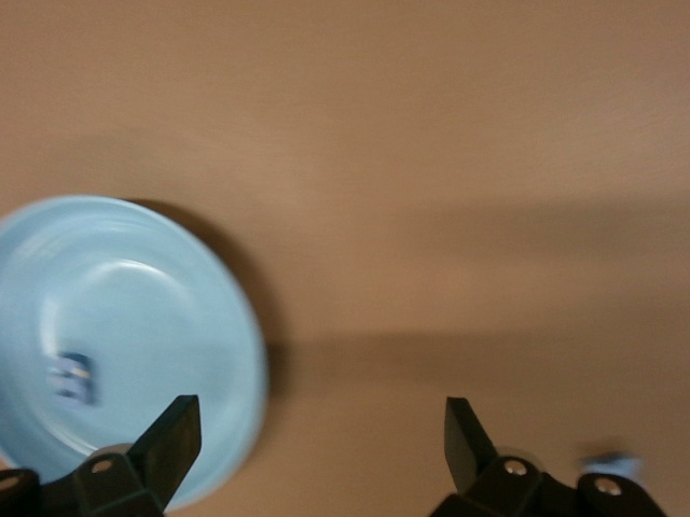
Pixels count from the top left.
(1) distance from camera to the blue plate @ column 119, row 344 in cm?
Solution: 26.8 centimeters
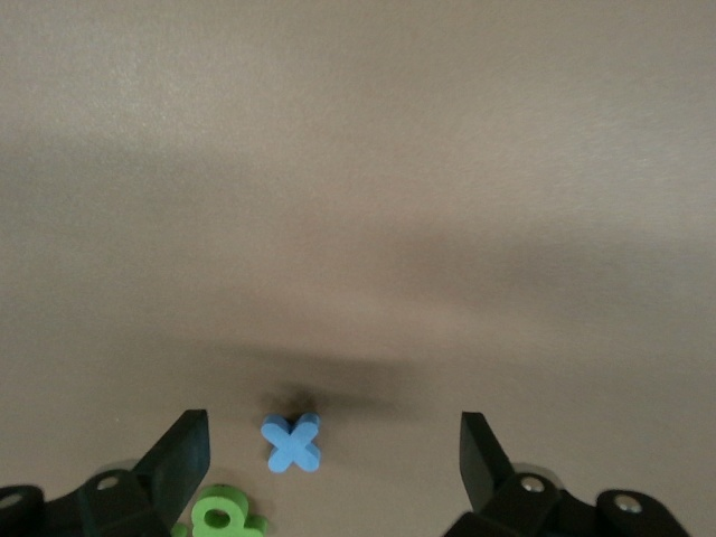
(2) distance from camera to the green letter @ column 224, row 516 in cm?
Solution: 19.8 centimeters
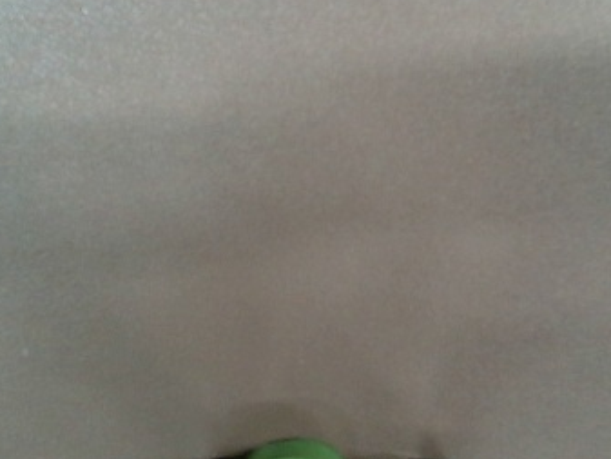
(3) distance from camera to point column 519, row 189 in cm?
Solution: 13.4 centimeters
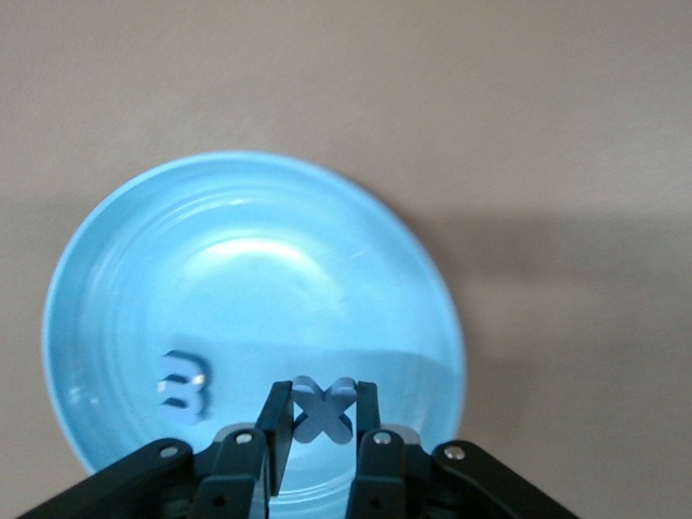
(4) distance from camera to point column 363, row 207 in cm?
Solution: 17.8 centimeters
